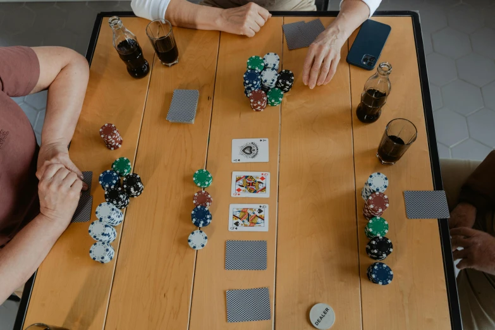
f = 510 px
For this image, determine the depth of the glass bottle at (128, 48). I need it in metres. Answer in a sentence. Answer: The depth of the glass bottle at (128, 48) is 1.164 m.
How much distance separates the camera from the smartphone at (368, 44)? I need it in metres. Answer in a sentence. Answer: The camera is separated from the smartphone at (368, 44) by 1.198 m.
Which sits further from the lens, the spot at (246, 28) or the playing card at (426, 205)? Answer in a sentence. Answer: Of the playing card at (426, 205) and the spot at (246, 28), the more remote from the camera is the spot at (246, 28).
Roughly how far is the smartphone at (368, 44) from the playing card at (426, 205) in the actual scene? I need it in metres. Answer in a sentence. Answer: A straight line from the smartphone at (368, 44) to the playing card at (426, 205) would be 0.411 m long.
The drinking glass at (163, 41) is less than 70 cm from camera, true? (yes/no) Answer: No
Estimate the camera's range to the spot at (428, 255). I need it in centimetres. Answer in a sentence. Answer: The z-distance from the camera to the spot at (428, 255) is 98.0 cm.
